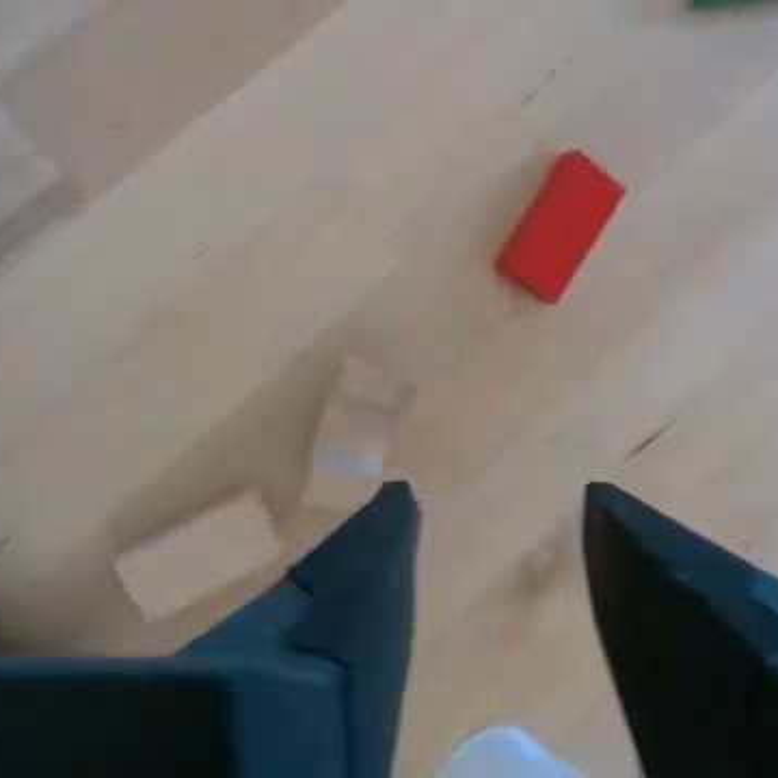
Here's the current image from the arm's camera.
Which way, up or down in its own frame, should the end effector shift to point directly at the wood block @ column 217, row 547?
Down

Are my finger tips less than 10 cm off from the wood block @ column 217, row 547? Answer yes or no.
No

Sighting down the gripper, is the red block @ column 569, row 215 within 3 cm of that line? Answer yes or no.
No

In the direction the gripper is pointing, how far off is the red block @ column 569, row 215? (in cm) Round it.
About 22 cm

